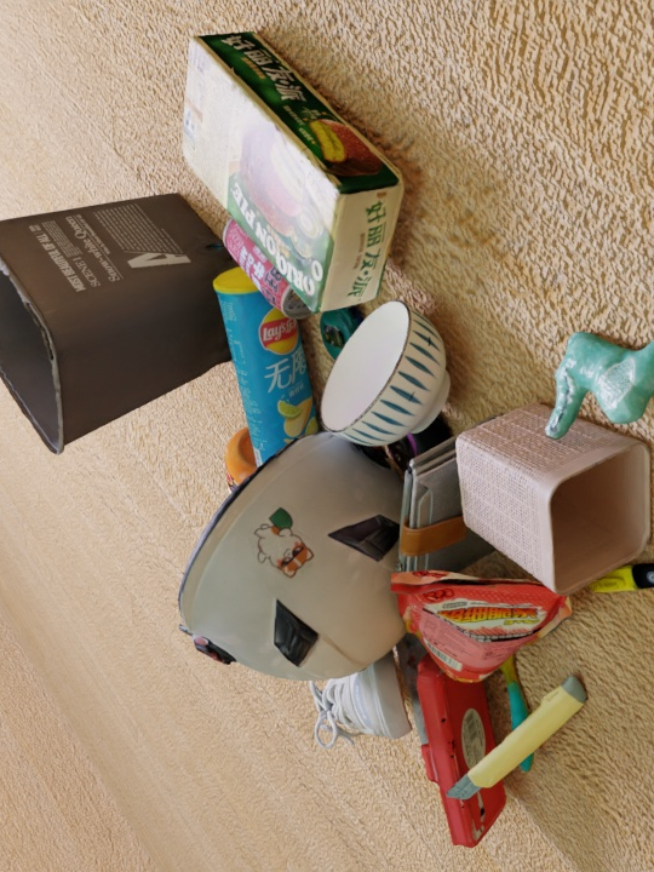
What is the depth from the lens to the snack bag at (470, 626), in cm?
84.7
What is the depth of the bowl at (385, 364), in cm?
87.4
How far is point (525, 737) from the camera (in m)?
0.93
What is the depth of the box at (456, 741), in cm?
103.2
